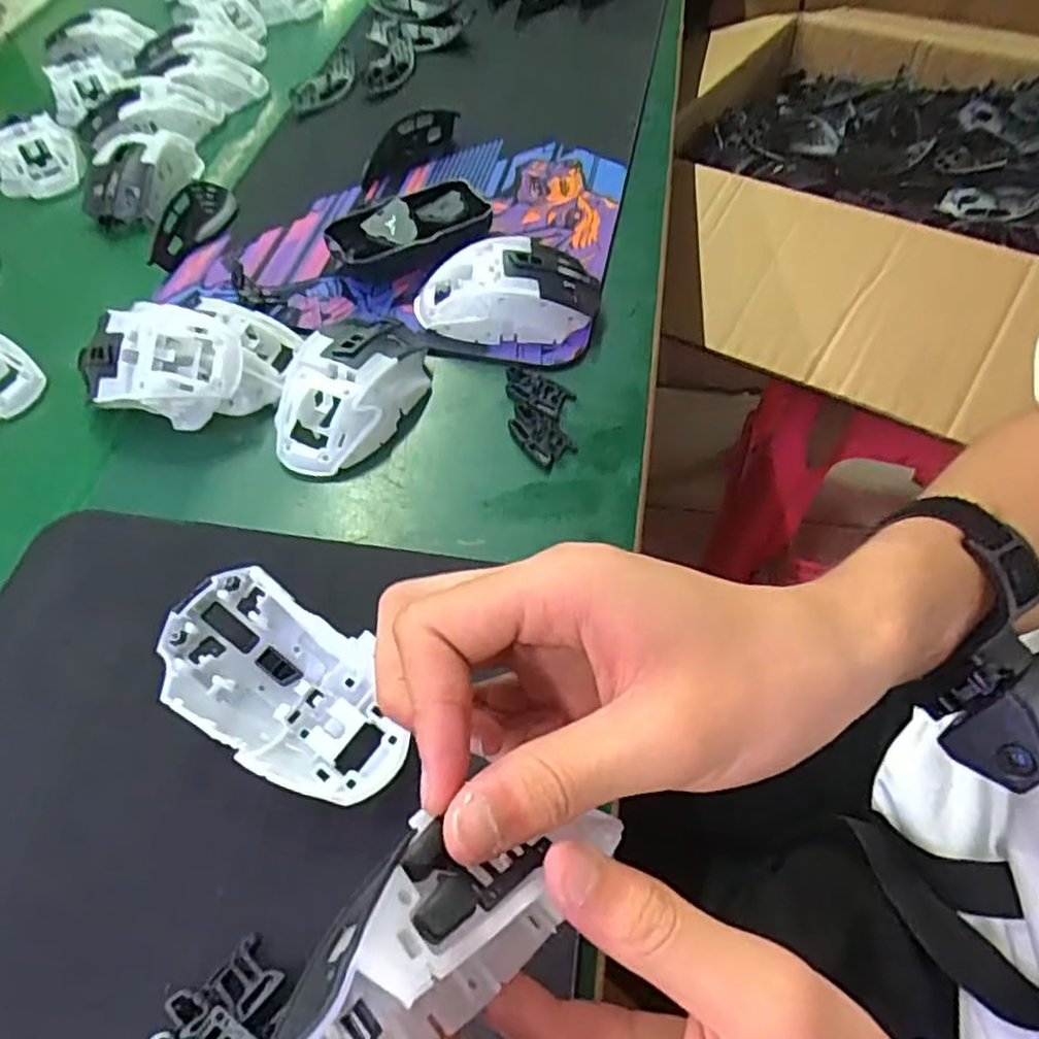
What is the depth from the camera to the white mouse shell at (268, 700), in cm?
32.0
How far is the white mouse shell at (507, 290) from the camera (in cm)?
47.2
